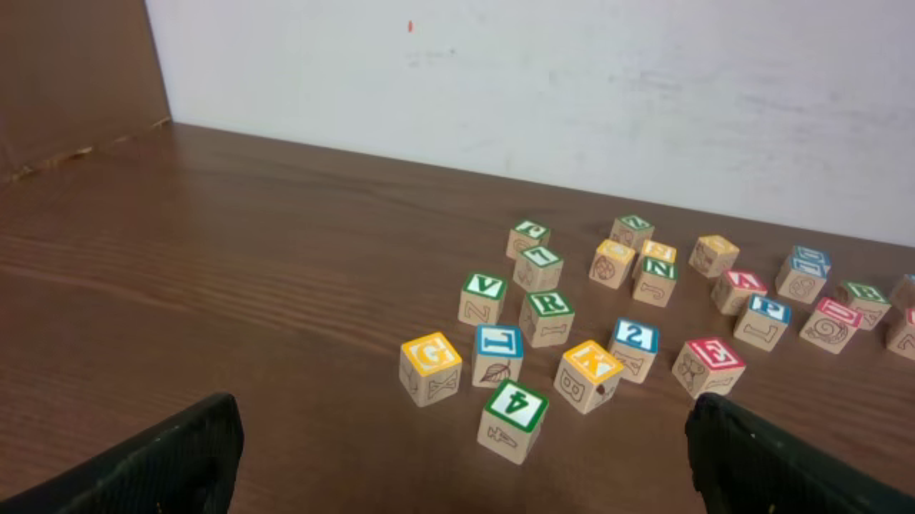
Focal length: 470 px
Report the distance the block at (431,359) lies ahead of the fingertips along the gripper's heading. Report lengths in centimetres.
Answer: Around 16.1 centimetres forward.
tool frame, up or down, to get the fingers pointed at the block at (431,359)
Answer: You'd move down.
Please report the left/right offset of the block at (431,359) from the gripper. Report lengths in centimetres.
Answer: It's 1.8 centimetres to the left.
